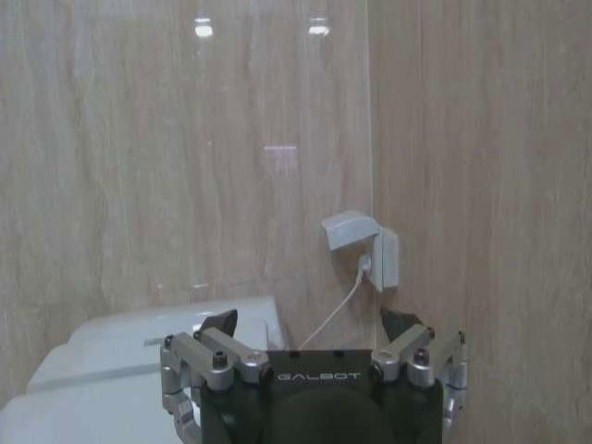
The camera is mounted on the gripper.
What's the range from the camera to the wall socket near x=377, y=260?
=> approximately 65.4cm
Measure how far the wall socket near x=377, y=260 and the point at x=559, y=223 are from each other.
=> approximately 37.4cm
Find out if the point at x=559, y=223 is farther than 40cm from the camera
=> no
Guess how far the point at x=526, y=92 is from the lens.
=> approximately 32.1cm
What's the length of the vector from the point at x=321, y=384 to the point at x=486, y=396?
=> approximately 40.5cm
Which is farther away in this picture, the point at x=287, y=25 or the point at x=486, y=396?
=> the point at x=287, y=25
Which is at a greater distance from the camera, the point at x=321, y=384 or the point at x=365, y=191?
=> the point at x=365, y=191
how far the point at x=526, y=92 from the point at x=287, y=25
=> approximately 54.9cm
